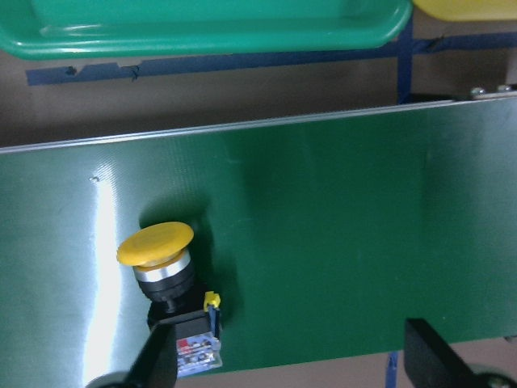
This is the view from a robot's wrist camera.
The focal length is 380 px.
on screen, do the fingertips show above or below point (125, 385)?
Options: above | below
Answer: above
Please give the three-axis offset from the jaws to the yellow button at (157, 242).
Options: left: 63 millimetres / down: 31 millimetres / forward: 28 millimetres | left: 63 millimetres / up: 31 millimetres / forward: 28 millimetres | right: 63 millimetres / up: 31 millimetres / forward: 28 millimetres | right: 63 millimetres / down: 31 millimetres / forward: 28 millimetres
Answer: left: 63 millimetres / up: 31 millimetres / forward: 28 millimetres
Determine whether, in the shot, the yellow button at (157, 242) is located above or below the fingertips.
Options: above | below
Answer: above
